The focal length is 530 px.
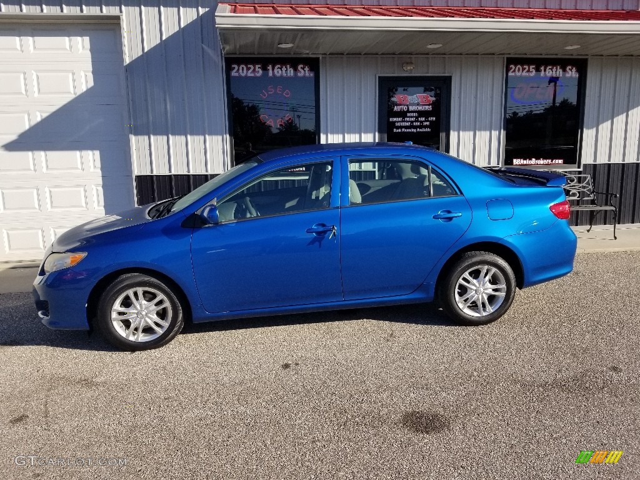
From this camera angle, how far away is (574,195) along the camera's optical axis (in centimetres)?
870

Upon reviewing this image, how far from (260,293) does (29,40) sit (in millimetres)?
5719

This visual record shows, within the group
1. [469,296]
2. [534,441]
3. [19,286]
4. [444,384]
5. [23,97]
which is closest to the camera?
[534,441]

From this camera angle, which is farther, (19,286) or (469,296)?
(19,286)

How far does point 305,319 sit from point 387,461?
2225 millimetres

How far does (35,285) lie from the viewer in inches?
172

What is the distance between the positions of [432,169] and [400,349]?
1.58m

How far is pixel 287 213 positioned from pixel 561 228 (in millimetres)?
2442

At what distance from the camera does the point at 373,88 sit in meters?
8.18

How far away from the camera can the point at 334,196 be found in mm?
4465

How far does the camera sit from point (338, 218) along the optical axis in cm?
439

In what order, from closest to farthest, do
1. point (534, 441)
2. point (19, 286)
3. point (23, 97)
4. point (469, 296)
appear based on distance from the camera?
1. point (534, 441)
2. point (469, 296)
3. point (19, 286)
4. point (23, 97)

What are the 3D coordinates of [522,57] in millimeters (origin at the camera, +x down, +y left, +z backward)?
(-2875, -3180, -8414)

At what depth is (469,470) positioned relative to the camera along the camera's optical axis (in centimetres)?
279

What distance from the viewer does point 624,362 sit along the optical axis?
3979 mm

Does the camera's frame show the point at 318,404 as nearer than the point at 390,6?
Yes

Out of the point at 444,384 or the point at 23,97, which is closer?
the point at 444,384

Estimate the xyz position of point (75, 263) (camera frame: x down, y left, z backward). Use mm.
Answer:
(183, 1909, -4184)

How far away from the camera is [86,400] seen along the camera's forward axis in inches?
141

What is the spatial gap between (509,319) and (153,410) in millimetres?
3151

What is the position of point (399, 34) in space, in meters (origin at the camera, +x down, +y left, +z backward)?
(-2.59, -1.00, -6.75)

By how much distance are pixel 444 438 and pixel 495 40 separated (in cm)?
591

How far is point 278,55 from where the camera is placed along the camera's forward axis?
25.8 ft
